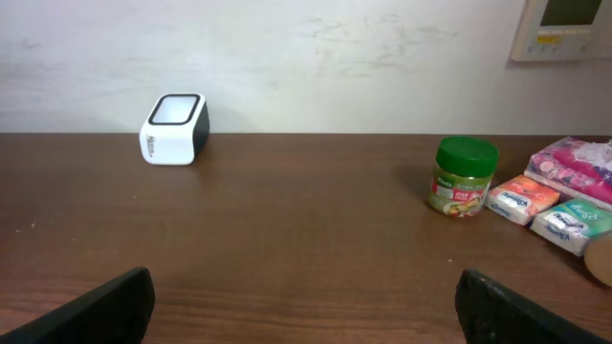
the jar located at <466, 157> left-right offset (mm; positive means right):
181
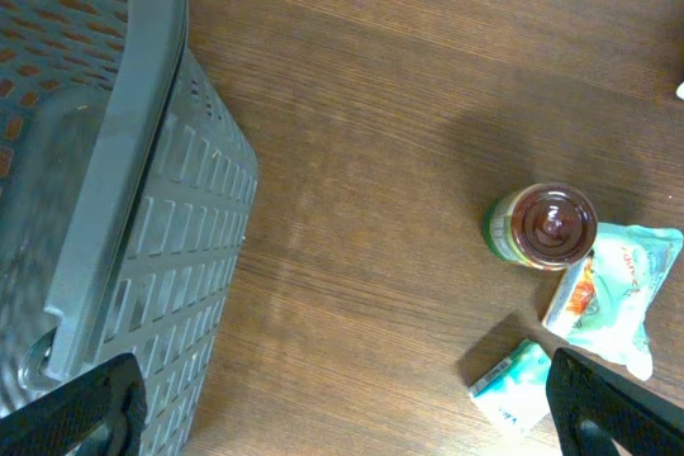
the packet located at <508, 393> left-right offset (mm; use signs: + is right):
140
